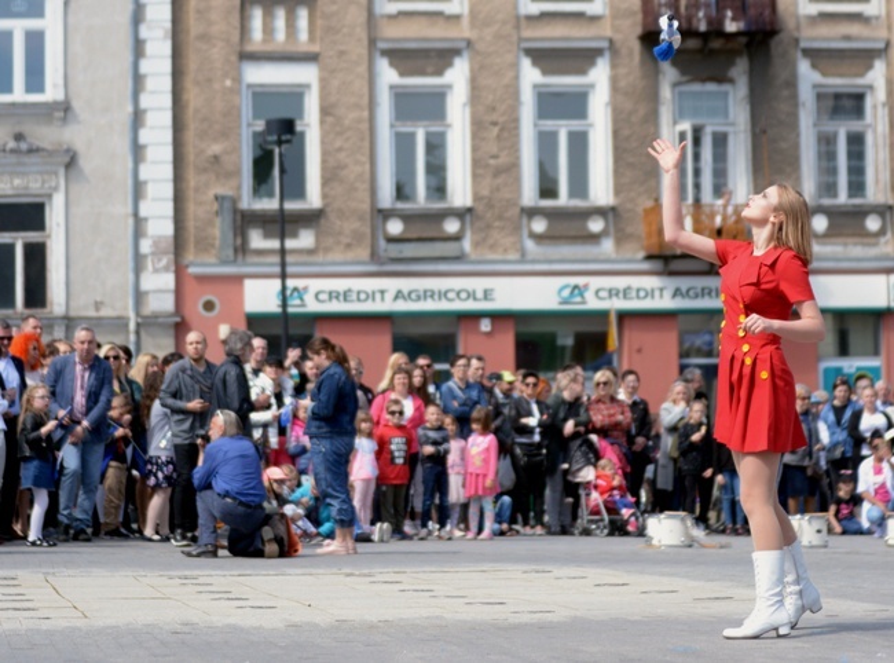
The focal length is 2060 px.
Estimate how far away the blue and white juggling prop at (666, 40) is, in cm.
1074.2
